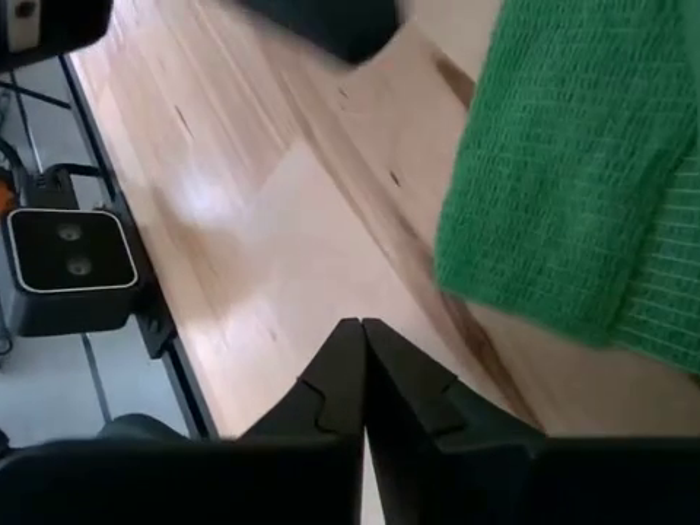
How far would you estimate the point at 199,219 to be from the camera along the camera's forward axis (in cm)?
17.9

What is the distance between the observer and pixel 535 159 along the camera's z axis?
0.098m

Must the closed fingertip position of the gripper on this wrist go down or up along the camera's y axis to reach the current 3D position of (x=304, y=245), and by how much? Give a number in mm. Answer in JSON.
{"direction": "up", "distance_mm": 23}

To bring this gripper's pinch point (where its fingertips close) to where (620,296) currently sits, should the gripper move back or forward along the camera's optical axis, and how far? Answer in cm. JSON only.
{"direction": "back", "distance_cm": 2.0}

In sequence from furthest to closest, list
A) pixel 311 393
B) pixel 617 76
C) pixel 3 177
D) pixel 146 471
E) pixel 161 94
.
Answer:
pixel 3 177 > pixel 161 94 > pixel 617 76 > pixel 311 393 > pixel 146 471

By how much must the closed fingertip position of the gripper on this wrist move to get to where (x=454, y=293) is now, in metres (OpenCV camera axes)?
(0.020, -0.011, 0.001)

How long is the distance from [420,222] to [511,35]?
4.4 centimetres

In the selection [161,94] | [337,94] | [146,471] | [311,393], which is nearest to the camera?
[146,471]

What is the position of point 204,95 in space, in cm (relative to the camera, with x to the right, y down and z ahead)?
(-5.6, -6.4, 17.8)

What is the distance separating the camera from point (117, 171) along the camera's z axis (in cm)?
22.6

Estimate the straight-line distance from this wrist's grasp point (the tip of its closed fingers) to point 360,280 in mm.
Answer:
23

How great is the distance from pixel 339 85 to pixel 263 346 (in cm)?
8.4

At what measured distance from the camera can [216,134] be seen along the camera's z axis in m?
0.173

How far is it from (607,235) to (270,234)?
0.097m

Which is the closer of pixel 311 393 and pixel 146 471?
pixel 146 471

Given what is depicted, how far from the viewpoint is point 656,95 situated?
8.5cm

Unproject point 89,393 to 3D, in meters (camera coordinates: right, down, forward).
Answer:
(-1.179, 0.591, 2.068)

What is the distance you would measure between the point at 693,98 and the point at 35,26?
0.160 m

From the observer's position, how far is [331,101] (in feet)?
0.447

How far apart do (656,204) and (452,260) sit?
0.040 metres

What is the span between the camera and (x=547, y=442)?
0.040 metres

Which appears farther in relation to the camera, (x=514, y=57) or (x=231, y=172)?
(x=231, y=172)

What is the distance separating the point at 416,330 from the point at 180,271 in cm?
11.1

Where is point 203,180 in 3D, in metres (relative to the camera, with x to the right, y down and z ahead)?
(-0.056, -0.032, 0.178)

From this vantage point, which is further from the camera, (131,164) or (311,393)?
(131,164)

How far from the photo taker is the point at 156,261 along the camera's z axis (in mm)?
201

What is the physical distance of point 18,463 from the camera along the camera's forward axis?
33 millimetres
